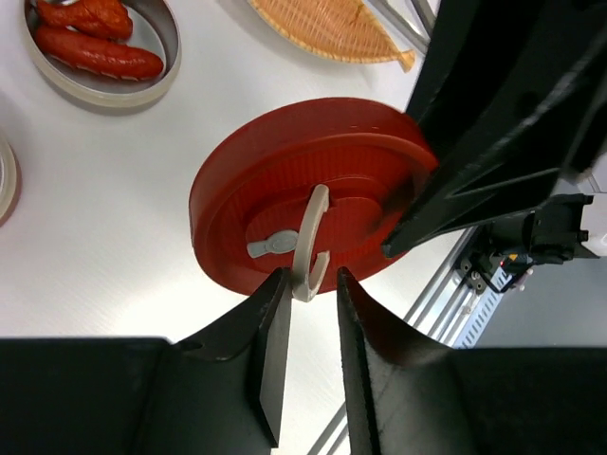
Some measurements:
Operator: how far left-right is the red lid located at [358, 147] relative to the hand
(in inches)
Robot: 0.7 inches right
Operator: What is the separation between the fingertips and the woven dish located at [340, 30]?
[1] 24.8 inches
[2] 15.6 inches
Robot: 2
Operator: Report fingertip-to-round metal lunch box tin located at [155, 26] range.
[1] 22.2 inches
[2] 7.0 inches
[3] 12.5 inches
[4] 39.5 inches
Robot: 3
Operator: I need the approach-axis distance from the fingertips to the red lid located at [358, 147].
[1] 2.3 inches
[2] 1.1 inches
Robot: 2
